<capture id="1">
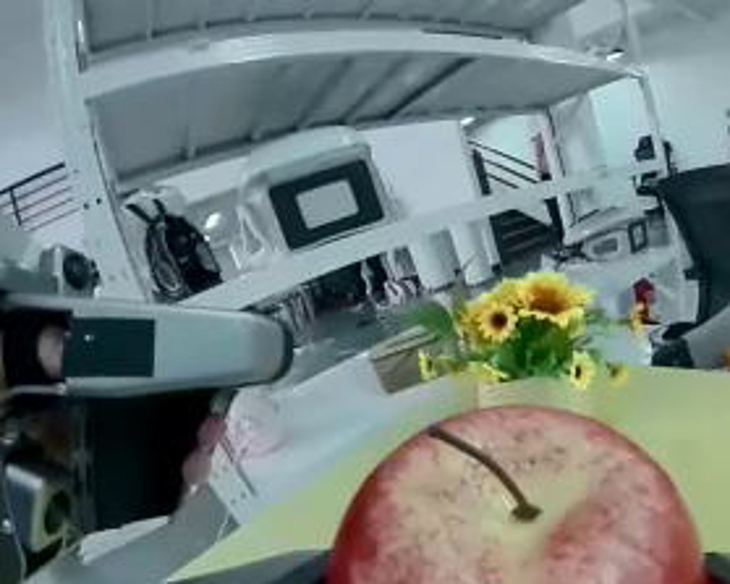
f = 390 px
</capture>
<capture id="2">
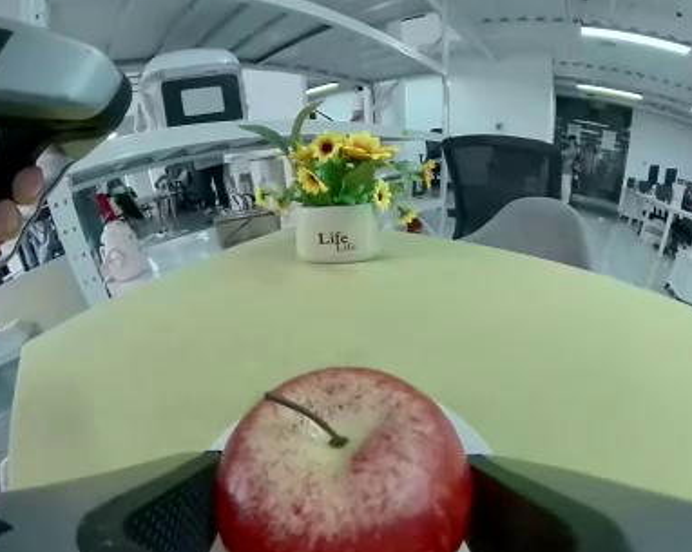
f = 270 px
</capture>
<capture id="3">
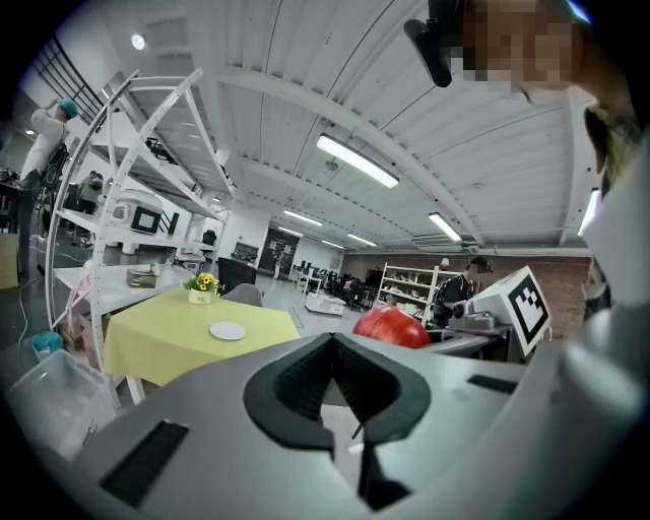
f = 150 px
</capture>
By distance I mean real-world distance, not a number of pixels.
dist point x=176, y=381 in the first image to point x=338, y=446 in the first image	2.3 feet.
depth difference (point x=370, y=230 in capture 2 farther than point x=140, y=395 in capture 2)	0.7 feet.
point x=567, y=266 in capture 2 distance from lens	1.2 feet.
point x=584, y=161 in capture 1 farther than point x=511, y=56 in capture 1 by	2.8 feet.
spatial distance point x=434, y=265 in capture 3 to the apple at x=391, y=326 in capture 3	16.1 feet.
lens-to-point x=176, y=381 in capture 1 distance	0.5 feet.
